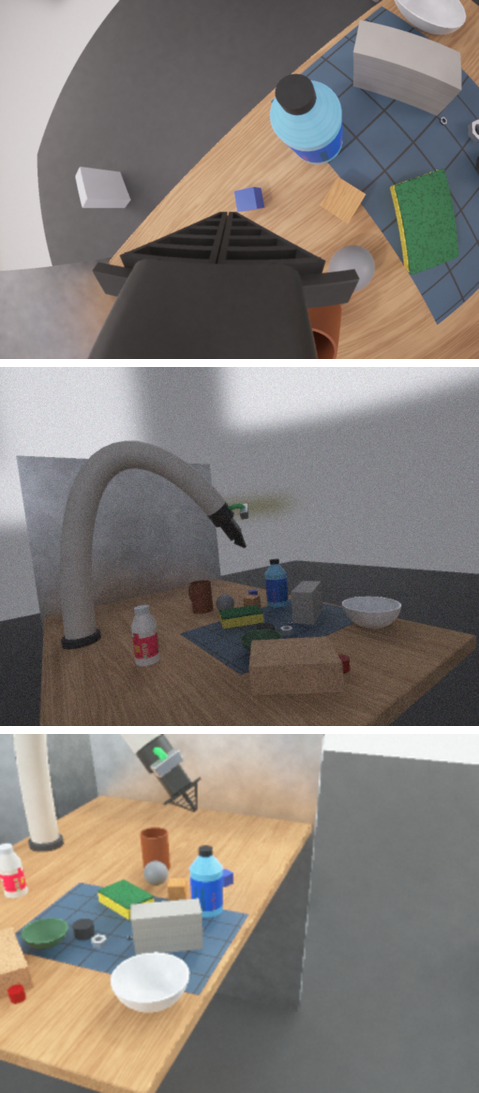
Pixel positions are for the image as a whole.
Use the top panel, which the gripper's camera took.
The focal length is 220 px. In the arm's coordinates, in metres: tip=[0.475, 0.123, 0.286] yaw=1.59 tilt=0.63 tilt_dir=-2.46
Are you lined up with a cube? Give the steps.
Cube: pixel (343, 200)
Where the gripper would land if it went straight down: (299, 206)
Gap right in the picture ≈ 0.059 m
Gap up in the picture ≈ 0.007 m
Picture right, in the arm's axes = (cos(yaw), sin(yaw)) = (cos(1.59), sin(1.59)) = (-0.019, 1.000)
Picture up, in the arm's axes = (-sin(yaw), cos(yaw)) = (-1.000, -0.019)
Move = gap right × picture right + gap up × picture up = 0.059 × (-0.019, 1.000) + 0.007 × (-1.000, -0.019) = (-0.008, 0.059) m
New position = tip + move = (0.475, 0.123) + (-0.008, 0.059) = (0.467, 0.182) m
Distance to move = √((-0.008)² + 0.059²) = 0.060 m
Lined up (within 0.02 m)? 0.060 ≥ 0.02, so no
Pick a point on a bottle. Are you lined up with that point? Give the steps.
Bottle: pixel (307, 118)
Where the gripper would land if it went straight down: (299, 206)
Gap right in the picture ≈ 0.035 m
Gap up in the picture ≈ 0.072 m
Picture right, in the arm's axes = (cos(yaw), sin(yaw)) = (cos(1.59), sin(1.59)) = (-0.019, 1.000)
Picture up, in the arm's axes = (-sin(yaw), cos(yaw)) = (-1.000, -0.019)
Move = gap right × picture right + gap up × picture up = 0.035 × (-0.019, 1.000) + 0.072 × (-1.000, -0.019) = (-0.073, 0.034) m
New position = tip + move = (0.475, 0.123) + (-0.073, 0.034) = (0.402, 0.157) m
Distance to move = √((-0.073)² + 0.034²) = 0.081 m
Lined up (within 0.02 m)? 0.081 ≥ 0.02, so no
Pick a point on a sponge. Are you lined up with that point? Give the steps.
Sponge: pixel (426, 221)
Where the gripper would land if it went straight down: (299, 206)
Gap right in the picture ≈ 0.163 m
Gap up in the picture ≈ -0.023 m
Picture right, in the arm's axes = (cos(yaw), sin(yaw)) = (cos(1.59), sin(1.59)) = (-0.019, 1.000)
Picture up, in the arm's axes = (-sin(yaw), cos(yaw)) = (-1.000, -0.019)
Move = gap right × picture right + gap up × picture up = 0.163 × (-0.019, 1.000) + (-0.023) × (-1.000, -0.019) = (0.020, 0.163) m
New position = tip + move = (0.475, 0.123) + (0.020, 0.163) = (0.495, 0.286) m
Distance to move = √(0.020² + 0.163²) = 0.164 m
Lined up (within 0.02 m)? 0.164 ≥ 0.02, so no
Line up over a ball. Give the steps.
Ball: pixel (354, 261)
Where the gripper would land if it went straight down: (299, 206)
Gap right in the picture ≈ 0.073 m
Gap up in the picture ≈ -0.059 m
Picture right, in the arm's axes = (cos(yaw), sin(yaw)) = (cos(1.59), sin(1.59)) = (-0.019, 1.000)
Picture up, in the arm's axes = (-sin(yaw), cos(yaw)) = (-1.000, -0.019)
Move = gap right × picture right + gap up × picture up = 0.073 × (-0.019, 1.000) + (-0.059) × (-1.000, -0.019) = (0.058, 0.074) m
New position = tip + move = (0.475, 0.123) + (0.058, 0.074) = (0.533, 0.197) m
Distance to move = √(0.058² + 0.074²) = 0.094 m
Lined up to begin with (within 0.02 m)? 0.094 ≥ 0.02, so no
